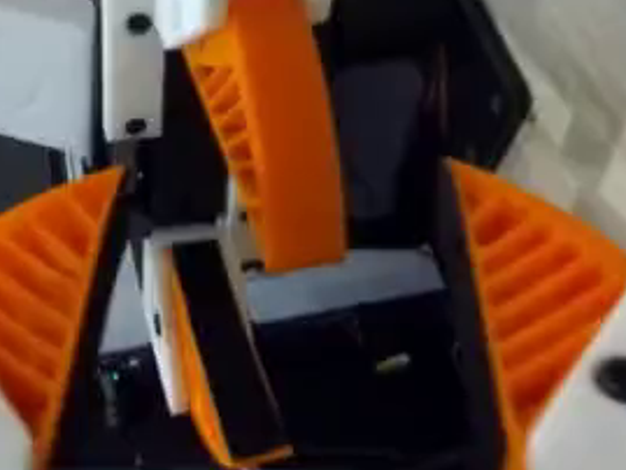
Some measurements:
Q: Depth check: is the point at (x=26, y=105) in front of the point at (x=506, y=273) from the camera's point of view?
(A) Yes
(B) No
A: B
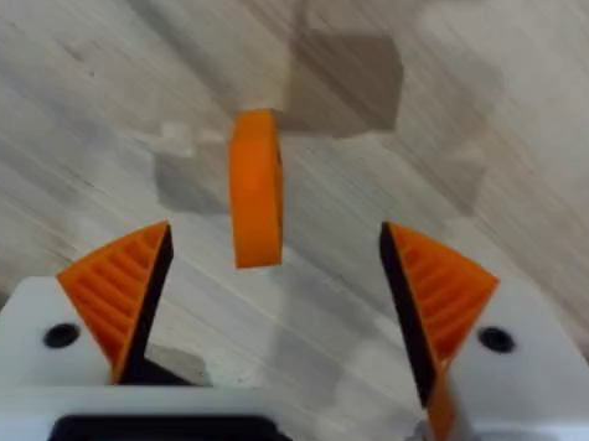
Q: Depth check: is the point at (x=76, y=346) in front of the point at (x=205, y=224) from the camera's point of view?
(A) No
(B) Yes
A: B
